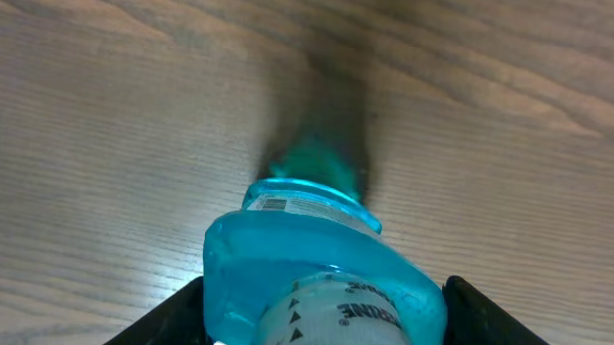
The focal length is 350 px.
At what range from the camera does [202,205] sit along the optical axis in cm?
22.0

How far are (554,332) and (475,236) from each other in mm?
103

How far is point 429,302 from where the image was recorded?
8.2 centimetres

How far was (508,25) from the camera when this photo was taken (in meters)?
0.21

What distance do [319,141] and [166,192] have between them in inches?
3.95

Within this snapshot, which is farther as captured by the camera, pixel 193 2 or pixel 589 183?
pixel 589 183

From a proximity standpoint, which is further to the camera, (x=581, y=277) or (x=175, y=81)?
(x=581, y=277)

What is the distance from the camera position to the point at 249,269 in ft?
0.26

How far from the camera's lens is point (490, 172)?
228 millimetres

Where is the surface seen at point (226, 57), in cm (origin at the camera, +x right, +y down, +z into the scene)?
(-4.7, -6.8, 20.8)

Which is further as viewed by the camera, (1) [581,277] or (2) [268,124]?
(1) [581,277]

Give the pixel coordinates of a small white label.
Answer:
(298, 206)

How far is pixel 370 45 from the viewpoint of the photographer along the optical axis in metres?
0.21

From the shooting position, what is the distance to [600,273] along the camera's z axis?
0.798 feet

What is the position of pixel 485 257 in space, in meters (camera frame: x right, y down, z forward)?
(0.125, 0.060, 0.237)

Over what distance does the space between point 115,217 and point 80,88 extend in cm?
7.9

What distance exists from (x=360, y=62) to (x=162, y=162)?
0.14 metres

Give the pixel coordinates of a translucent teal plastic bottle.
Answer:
[324, 294]

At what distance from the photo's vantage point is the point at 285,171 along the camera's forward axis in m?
0.22
